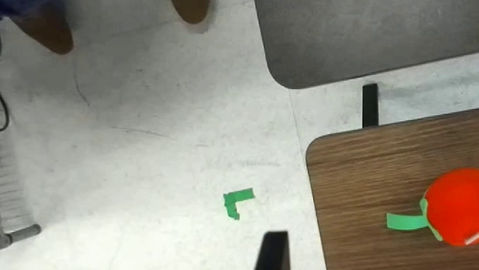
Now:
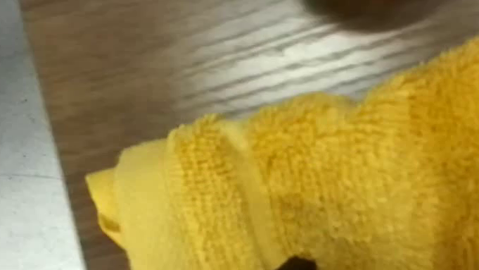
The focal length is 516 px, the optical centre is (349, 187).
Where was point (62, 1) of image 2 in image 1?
[333, 208]
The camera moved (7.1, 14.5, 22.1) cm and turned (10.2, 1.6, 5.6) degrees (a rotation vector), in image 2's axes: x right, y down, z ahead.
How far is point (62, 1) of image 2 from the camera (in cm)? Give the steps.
In image 1: (333, 208)
Lens distortion: small
Without the rotation = (333, 208) rotated by (-10.2, -1.6, -5.6) degrees = (325, 304)
Parallax in y = 304 - 1 = 303 px
Pixels from centre = 304 - 187 = 117 px
Depth = (focal length * move down - pixels from centre * move ahead) / parallax = (516 * 14.5 - 117 * 22.1) / 303 = (7482 - 2585.7) / 303 = 4896.3 / 303 = 16.2 cm
